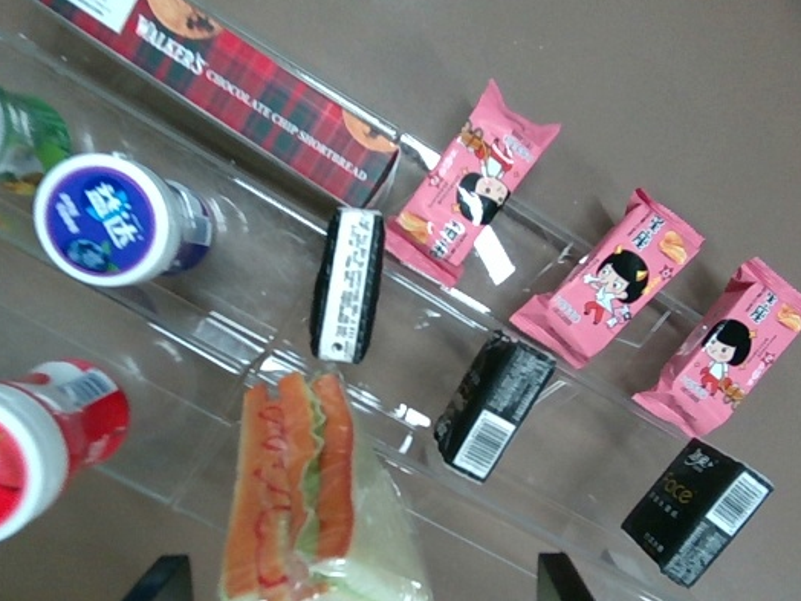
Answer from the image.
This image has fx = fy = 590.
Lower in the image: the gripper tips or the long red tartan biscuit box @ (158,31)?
The gripper tips

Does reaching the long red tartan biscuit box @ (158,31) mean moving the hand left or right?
left

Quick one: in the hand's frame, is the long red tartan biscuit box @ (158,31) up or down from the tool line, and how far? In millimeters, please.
up: 194

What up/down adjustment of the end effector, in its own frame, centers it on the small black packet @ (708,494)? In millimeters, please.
down: 42

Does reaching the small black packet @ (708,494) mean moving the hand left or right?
right

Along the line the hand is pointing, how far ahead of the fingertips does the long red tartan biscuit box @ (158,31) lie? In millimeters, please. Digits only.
155

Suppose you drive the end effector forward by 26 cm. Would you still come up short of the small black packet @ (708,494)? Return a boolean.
False

